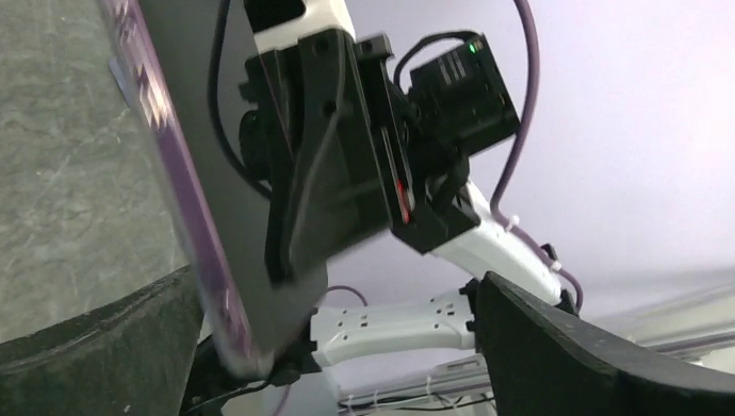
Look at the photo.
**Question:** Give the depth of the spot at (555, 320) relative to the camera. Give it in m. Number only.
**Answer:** 0.098

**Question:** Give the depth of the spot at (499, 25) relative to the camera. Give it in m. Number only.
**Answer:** 0.734

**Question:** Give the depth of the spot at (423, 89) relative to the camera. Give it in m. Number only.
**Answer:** 0.300

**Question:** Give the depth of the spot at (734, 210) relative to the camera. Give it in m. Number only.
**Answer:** 0.777

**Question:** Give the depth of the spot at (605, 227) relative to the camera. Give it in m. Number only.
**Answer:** 0.807

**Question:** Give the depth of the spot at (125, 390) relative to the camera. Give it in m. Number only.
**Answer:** 0.096

